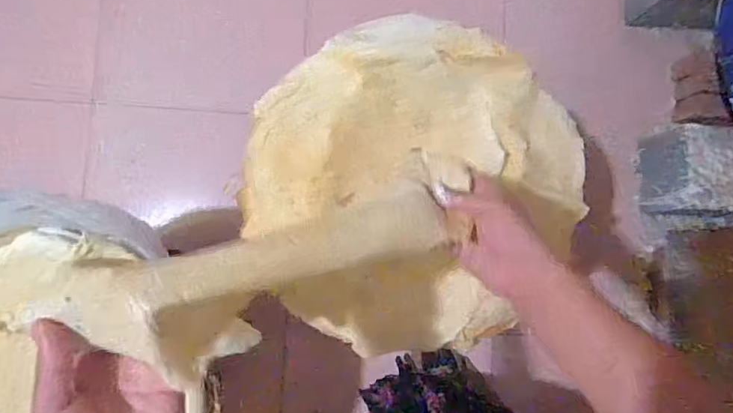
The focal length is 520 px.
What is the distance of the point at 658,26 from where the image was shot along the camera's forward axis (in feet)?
3.677

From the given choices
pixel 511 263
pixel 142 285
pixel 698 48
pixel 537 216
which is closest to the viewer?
pixel 142 285

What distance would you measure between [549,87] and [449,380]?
0.789 metres

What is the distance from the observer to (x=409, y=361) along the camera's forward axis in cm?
112.6

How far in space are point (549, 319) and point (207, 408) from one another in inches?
19.35

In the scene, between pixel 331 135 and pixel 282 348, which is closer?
pixel 331 135

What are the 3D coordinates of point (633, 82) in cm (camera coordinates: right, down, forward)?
(62.6, -29.0, 121.2)

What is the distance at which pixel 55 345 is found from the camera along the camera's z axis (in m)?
0.291

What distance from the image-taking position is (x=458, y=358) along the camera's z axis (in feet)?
3.589

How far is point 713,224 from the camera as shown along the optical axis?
0.995 metres

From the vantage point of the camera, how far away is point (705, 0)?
102.5cm

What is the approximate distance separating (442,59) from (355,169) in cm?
19.2

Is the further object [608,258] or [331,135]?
[608,258]

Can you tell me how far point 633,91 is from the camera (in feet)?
3.991

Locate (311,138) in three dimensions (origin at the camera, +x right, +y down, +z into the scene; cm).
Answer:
(-7.5, -9.4, 71.5)

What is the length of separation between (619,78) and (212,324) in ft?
3.899

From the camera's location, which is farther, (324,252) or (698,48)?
(698,48)

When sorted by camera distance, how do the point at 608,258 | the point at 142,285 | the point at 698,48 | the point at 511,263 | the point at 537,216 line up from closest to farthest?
the point at 142,285, the point at 511,263, the point at 537,216, the point at 698,48, the point at 608,258

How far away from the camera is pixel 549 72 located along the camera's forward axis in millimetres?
1324

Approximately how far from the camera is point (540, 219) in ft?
2.314

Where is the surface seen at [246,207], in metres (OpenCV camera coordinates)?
(-0.172, 0.001, 0.743)

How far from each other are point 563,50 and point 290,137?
88.1 cm

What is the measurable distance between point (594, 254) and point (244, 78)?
97.8cm
